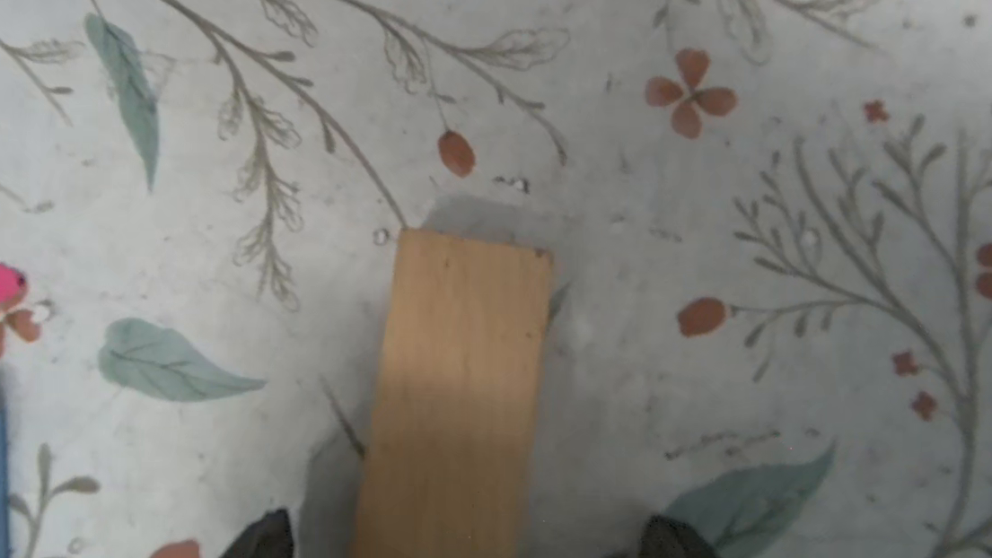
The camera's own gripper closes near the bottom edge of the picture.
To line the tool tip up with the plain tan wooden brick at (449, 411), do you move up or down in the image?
Up.
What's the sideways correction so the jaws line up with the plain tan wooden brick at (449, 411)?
Left by 0.004 m.
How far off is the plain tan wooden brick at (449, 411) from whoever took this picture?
Approx. 0.088 m.
